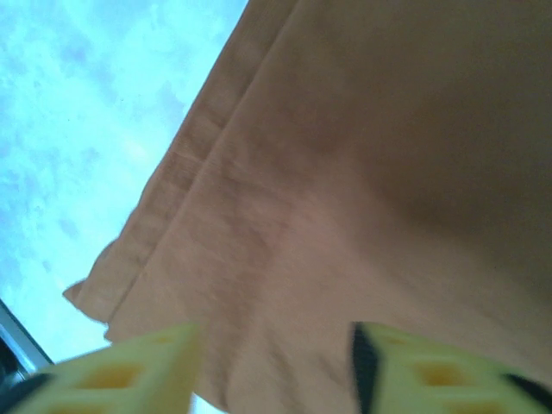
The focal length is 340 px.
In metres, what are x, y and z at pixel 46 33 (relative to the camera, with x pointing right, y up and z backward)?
(-0.146, 0.112, -0.212)

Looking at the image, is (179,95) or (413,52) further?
(179,95)

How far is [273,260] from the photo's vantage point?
0.548ft

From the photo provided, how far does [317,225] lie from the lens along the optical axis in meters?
0.157

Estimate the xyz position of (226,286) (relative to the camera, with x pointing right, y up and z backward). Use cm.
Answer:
(-2.5, -3.8, -17.2)

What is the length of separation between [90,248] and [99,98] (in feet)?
0.316

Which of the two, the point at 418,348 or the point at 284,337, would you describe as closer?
the point at 418,348

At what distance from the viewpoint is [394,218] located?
142mm

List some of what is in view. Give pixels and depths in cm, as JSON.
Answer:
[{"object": "cloth", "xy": [362, 173], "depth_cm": 14.4}]

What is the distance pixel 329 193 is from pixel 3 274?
25.9 cm

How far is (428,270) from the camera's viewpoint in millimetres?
140

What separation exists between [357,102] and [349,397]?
0.138 m

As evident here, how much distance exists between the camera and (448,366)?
70 millimetres

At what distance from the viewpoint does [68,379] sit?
0.206ft

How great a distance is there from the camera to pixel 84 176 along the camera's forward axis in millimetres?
217

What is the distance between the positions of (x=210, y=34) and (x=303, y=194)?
9.9 cm

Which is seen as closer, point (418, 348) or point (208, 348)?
point (418, 348)

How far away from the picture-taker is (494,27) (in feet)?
0.385
